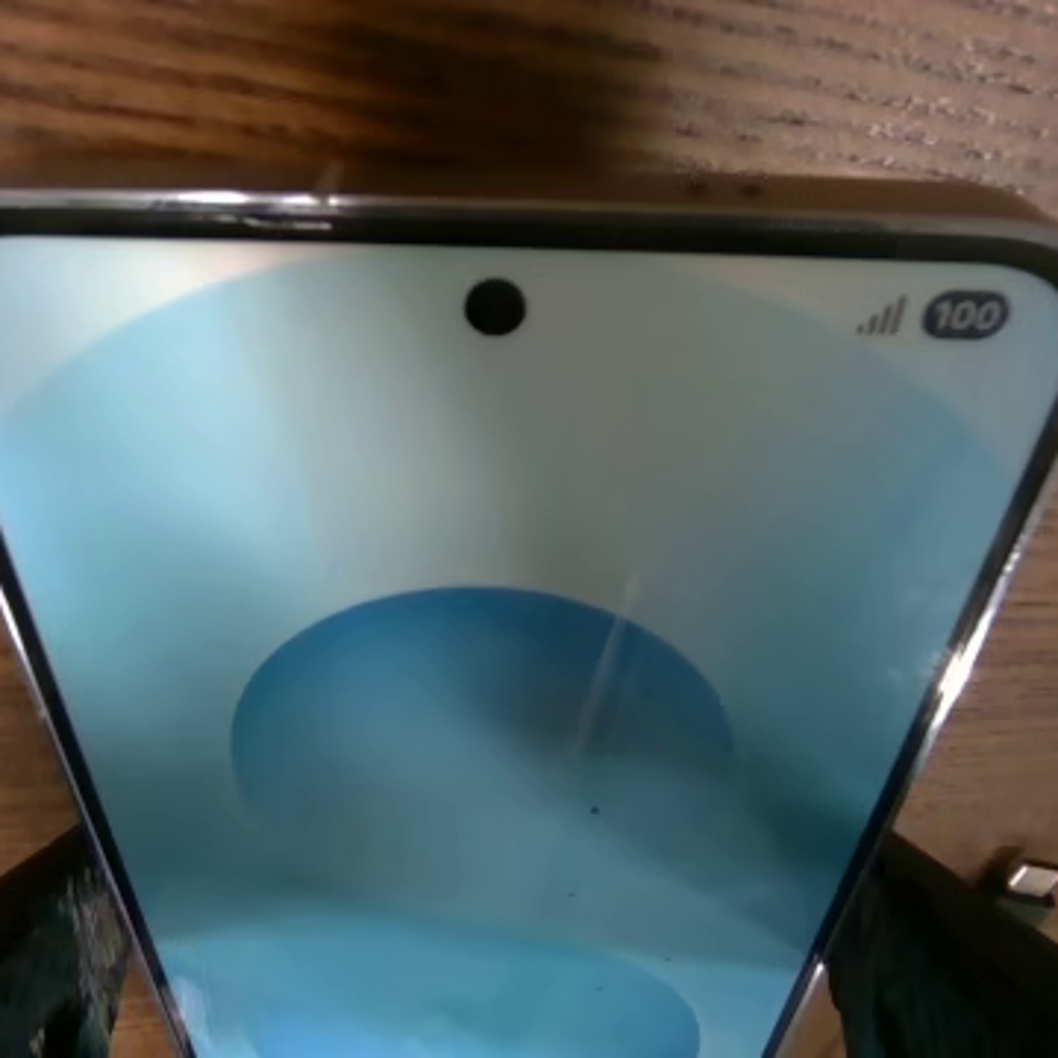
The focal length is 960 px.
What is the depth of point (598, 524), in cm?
6.3
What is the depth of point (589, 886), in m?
0.084
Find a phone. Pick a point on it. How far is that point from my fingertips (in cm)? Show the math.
Where the fingertips would meet: pixel (477, 869), depth ≈ 9.5 cm
Phone: pixel (501, 498), depth ≈ 6.2 cm
Forward = object depth - fingertip depth = 6.2 - 9.5 = -3.3 cm
Right of the fingertips ≈ 0.2 cm
Down from the fingertips ≈ -3.6 cm
Distance = √(forward² + right² + down²) = √((-3.3)² + 0.2² + (-3.6)²) = 4.9 cm
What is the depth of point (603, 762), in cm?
7.6
